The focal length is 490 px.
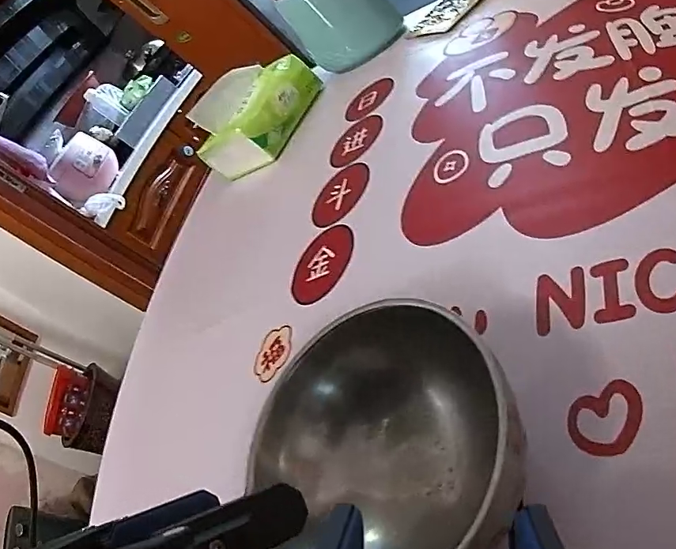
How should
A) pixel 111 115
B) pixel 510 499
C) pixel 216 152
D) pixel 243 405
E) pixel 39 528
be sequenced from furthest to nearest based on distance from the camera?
pixel 111 115 → pixel 39 528 → pixel 216 152 → pixel 243 405 → pixel 510 499

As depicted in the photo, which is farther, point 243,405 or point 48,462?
point 48,462

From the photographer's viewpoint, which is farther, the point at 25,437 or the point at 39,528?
the point at 25,437

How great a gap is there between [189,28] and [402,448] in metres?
0.696

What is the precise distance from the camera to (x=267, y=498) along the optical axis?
5.46 inches

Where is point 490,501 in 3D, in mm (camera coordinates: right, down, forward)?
(38, 58, 108)

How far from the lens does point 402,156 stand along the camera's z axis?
0.344 metres

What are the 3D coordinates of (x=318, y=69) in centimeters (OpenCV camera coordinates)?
(-3.7, -27.7, 61.2)

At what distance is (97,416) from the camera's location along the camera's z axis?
47.10 inches

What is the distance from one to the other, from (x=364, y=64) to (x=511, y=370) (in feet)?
1.450

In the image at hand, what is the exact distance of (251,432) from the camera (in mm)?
287

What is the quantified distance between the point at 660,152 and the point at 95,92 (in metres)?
1.671

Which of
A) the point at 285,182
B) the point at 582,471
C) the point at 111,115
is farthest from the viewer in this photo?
the point at 111,115

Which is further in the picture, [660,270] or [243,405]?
[243,405]

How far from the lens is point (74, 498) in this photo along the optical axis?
4.295ft

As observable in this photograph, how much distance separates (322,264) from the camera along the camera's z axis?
0.332 m

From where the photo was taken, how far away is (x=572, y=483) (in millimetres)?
146

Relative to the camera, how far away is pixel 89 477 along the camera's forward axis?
4.421 feet

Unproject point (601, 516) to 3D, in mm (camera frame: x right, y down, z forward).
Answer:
(89, 81, 131)

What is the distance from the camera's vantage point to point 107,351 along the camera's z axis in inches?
61.20

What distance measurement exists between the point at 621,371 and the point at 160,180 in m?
1.505

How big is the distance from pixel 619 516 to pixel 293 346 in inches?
8.52

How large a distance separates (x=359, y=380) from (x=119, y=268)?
47.17 inches
